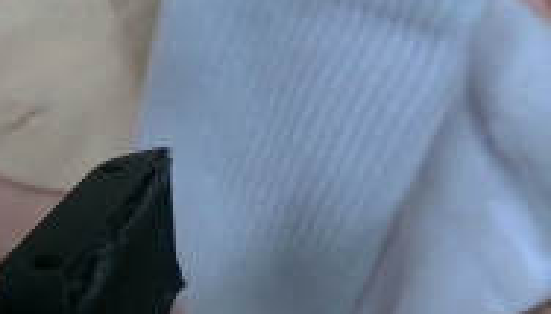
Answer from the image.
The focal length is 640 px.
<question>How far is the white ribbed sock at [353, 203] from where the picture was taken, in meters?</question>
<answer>0.129 meters</answer>
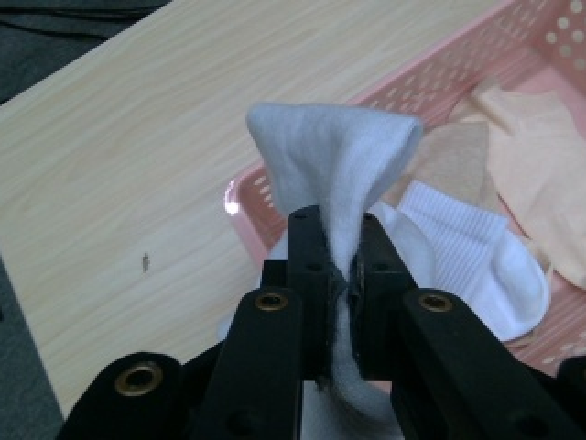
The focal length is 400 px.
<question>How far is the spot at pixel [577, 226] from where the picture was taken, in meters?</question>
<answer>0.287 meters</answer>
